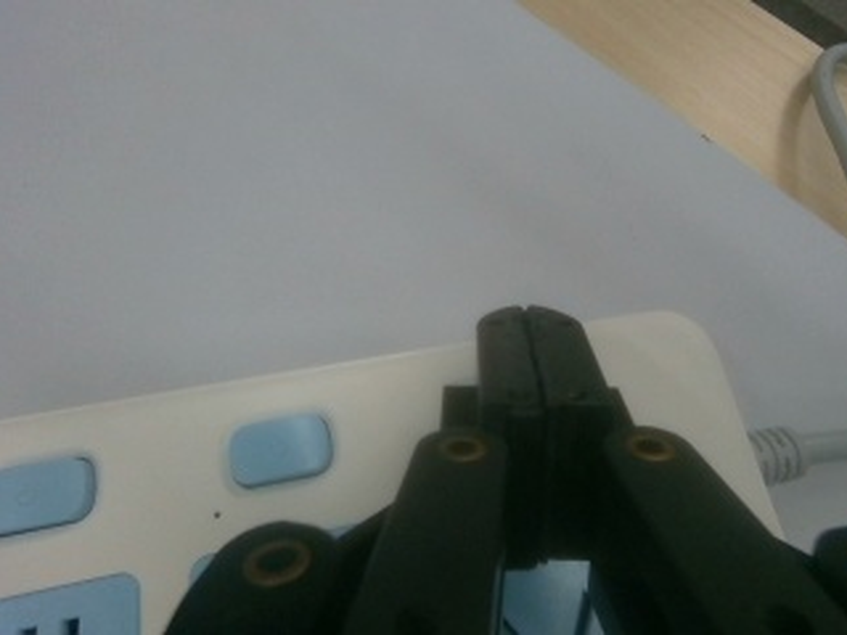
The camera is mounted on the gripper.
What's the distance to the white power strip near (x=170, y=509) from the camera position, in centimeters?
10.2 centimeters
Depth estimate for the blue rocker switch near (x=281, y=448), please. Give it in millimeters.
106 millimeters
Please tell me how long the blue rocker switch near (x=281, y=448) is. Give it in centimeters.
1.8 centimeters
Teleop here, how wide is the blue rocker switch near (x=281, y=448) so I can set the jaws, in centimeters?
1.2 centimeters
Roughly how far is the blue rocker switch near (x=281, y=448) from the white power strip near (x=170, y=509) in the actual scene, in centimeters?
2.2 centimeters
